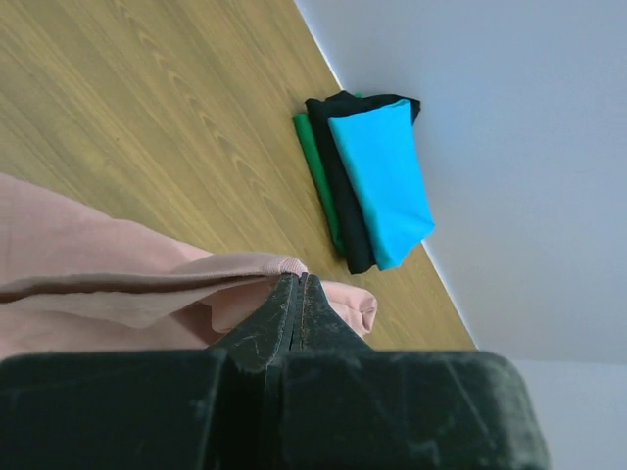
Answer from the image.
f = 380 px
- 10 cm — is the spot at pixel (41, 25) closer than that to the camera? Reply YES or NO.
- NO
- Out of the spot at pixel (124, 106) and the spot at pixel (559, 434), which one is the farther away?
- I'd go with the spot at pixel (559, 434).
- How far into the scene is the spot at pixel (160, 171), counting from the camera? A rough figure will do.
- It's 38 cm away.
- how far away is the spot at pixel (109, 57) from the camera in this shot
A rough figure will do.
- 36 cm or so.
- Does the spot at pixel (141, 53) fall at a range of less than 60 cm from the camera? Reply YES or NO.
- YES
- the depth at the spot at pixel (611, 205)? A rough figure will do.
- Roughly 64 cm.
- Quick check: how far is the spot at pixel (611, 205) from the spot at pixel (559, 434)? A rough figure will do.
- roughly 53 cm
